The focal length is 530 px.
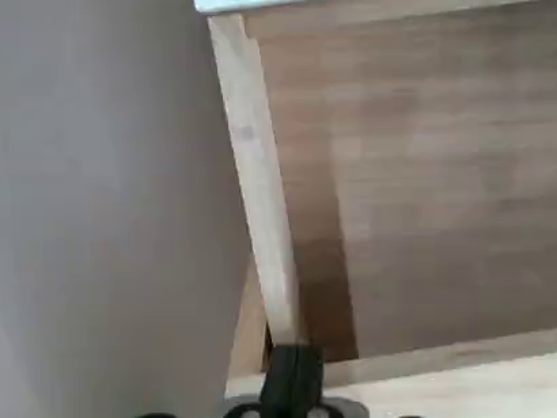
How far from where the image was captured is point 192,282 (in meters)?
0.386

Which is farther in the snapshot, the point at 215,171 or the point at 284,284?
the point at 215,171

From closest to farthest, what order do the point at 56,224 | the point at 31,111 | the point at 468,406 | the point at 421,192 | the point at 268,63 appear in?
the point at 468,406, the point at 268,63, the point at 421,192, the point at 31,111, the point at 56,224

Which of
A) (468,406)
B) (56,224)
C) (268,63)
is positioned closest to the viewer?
(468,406)

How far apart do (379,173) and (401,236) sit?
0.032 metres

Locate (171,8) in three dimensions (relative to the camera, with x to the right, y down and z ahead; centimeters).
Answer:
(-6.2, -11.8, 31.5)

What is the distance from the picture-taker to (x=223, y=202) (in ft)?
1.184

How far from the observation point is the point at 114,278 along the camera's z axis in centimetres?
38.7

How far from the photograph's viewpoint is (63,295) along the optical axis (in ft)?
1.293

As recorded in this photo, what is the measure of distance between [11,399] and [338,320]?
0.314m

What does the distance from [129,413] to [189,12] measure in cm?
31.1

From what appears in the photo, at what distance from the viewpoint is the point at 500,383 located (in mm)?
162

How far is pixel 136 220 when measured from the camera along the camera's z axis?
0.369 metres

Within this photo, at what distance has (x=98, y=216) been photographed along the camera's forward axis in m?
0.369

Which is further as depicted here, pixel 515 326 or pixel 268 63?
pixel 515 326

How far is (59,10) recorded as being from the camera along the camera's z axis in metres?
0.319

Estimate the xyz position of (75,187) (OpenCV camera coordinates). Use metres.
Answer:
(-0.133, -0.014, 0.361)

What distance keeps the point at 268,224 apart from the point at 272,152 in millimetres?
26

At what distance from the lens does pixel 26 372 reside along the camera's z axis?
421mm

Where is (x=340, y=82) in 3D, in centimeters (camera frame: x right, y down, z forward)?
(2.5, -5.2, 21.2)

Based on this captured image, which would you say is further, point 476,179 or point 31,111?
point 31,111

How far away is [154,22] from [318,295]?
0.191m

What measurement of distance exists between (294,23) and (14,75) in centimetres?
24.7
